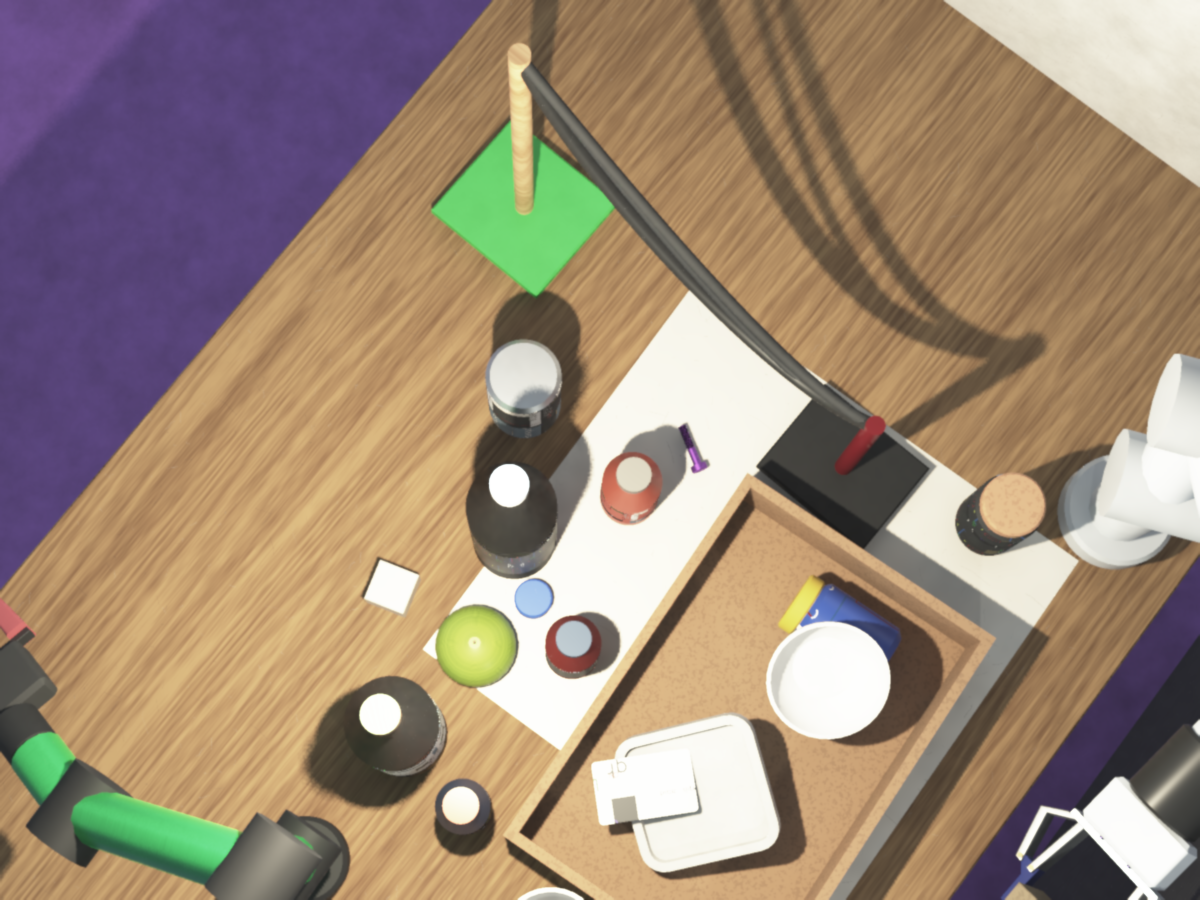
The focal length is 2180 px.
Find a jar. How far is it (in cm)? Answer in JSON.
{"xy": [1000, 514], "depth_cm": 187.0}
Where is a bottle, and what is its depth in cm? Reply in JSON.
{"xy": [463, 806], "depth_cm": 181.2}
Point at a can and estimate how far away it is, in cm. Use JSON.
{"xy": [523, 388], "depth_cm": 187.9}
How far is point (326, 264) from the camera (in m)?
2.02
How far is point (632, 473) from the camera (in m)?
1.87
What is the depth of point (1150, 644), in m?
2.92
